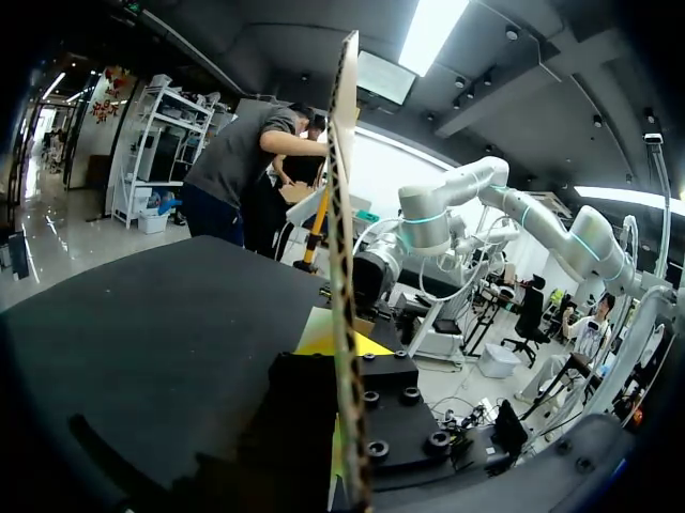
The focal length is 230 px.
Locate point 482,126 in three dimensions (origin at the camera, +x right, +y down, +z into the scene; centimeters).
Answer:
(257.6, -233.0, 318.2)

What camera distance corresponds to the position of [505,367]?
1.578 m

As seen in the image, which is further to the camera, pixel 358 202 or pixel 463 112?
pixel 358 202

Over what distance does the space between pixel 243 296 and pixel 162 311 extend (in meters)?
0.188

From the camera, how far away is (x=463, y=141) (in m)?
4.012

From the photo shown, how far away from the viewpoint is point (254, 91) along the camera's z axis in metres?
3.831

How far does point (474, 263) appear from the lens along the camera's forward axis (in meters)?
1.865

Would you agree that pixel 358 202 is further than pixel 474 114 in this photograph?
Yes

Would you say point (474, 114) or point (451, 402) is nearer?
point (451, 402)

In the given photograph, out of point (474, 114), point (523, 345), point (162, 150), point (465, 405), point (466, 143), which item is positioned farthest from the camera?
point (466, 143)

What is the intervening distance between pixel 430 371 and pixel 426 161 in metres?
4.389

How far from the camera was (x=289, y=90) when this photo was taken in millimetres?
3914

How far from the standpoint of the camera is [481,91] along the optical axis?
80.25 inches

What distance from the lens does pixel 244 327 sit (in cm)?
35.2

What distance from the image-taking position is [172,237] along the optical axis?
2.217m

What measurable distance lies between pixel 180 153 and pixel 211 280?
11.513ft

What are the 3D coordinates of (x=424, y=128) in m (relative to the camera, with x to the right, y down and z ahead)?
(1.675, -2.564, 4.034)

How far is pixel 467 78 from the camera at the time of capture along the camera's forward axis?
2131mm

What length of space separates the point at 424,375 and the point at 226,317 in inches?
65.18

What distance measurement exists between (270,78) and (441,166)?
428.8cm

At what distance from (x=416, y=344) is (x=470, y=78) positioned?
11.125 feet

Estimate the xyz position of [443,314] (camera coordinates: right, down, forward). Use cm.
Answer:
(89.4, 57.6, 184.4)

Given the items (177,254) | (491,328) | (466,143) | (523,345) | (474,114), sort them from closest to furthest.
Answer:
(177,254)
(523,345)
(474,114)
(491,328)
(466,143)
